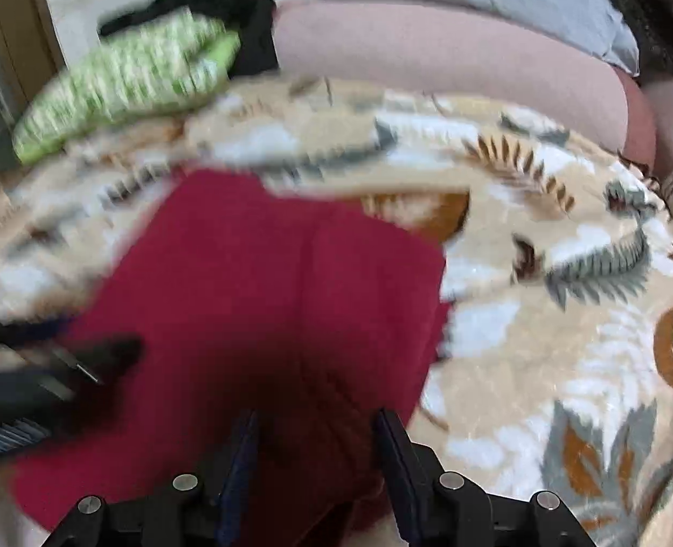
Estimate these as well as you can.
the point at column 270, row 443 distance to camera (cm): 10.6
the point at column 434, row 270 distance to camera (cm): 17.4
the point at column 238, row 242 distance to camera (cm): 17.9
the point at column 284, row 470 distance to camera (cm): 9.9
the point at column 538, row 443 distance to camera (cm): 14.6
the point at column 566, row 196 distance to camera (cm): 31.7
